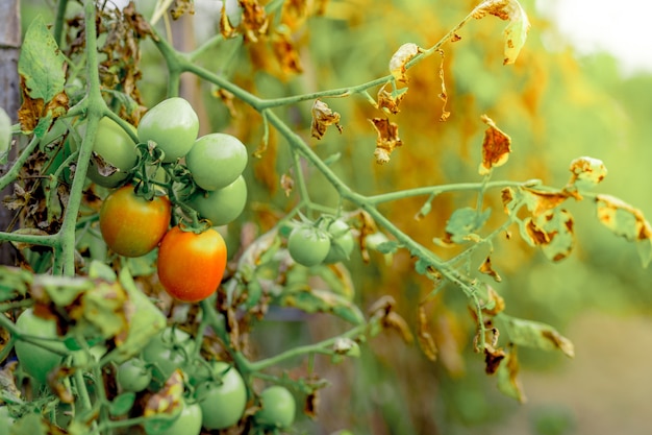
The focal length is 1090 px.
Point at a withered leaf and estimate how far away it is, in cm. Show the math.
Pixel: (443, 91)
Edge pixels: (440, 49), (445, 120)
Span in pixels = √((445 - 440)² + (120 - 49)²) = 71 px
Physical span ≈ 5.1 cm
Distance = focal length × physical span / span in pixels = 1090 × 5.1 / 71 = 78.3 cm
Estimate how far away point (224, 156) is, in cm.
78.9
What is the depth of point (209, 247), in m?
0.825
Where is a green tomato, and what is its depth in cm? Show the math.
Pixel: (34, 352)
Edge pixels: (30, 308), (43, 383)
Span in pixels = √((43 - 30)² + (383 - 308)²) = 76 px
Physical span ≈ 5.0 cm
Distance = focal length × physical span / span in pixels = 1090 × 5.0 / 76 = 71.7 cm
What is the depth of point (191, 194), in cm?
82.7
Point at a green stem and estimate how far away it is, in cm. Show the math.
Pixel: (448, 188)
Edge pixels: (367, 198), (540, 179)
Span in pixels = √((540 - 367)² + (198 - 179)²) = 174 px
Physical span ≈ 14.6 cm
Distance = focal length × physical span / span in pixels = 1090 × 14.6 / 174 = 91.5 cm
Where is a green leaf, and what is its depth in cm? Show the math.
Pixel: (136, 321)
Edge pixels: (128, 268), (131, 357)
Span in pixels = √((131 - 128)² + (357 - 268)²) = 89 px
Physical span ≈ 5.2 cm
Distance = focal length × physical span / span in pixels = 1090 × 5.2 / 89 = 63.7 cm
